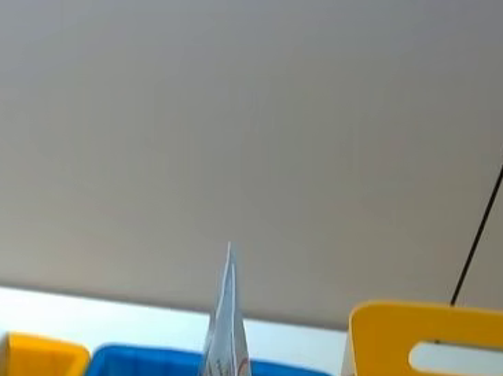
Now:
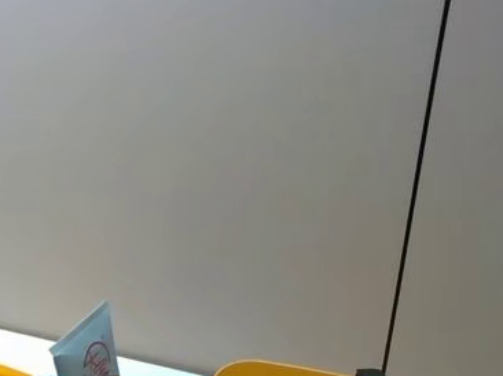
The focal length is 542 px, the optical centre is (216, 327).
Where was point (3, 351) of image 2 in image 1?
out of view
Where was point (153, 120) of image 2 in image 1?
out of view
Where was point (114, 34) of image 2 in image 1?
out of view
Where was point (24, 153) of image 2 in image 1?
[0, 33]
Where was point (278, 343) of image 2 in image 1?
[338, 275]
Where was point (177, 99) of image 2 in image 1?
out of view
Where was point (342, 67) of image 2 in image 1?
out of view
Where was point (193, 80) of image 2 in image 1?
out of view
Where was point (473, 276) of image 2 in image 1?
out of view
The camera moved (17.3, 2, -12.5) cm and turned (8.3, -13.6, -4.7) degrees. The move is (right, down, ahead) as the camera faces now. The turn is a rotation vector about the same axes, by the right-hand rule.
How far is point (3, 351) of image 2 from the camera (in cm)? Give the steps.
Match in image 1: out of view, so can't triangulate
Estimated depth ~ 70.7 cm
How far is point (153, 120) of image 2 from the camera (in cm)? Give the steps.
Match in image 1: out of view, so can't triangulate
Estimated depth ~ 54.7 cm
